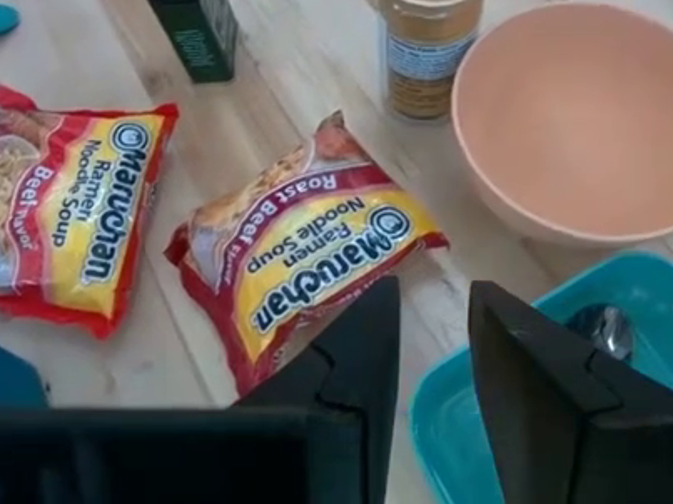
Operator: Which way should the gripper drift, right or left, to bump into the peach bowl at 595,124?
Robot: right
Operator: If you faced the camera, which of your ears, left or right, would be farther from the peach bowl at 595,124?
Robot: right
